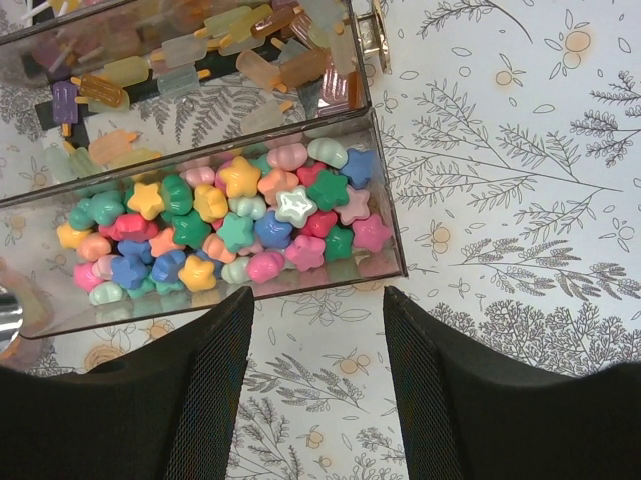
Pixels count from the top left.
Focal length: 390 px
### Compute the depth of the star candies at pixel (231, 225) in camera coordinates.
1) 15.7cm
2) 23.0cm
2

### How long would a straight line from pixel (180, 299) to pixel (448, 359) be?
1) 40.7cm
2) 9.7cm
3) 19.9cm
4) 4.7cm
3

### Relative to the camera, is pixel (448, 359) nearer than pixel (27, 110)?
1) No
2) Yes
2

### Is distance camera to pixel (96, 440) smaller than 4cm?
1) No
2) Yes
1

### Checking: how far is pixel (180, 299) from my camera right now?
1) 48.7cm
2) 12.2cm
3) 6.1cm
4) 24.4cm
4

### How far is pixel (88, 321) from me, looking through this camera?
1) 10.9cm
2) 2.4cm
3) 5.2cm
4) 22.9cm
4

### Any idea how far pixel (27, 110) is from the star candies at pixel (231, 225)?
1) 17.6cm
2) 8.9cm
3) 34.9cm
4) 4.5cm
1

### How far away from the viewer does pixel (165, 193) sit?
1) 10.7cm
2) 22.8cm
2

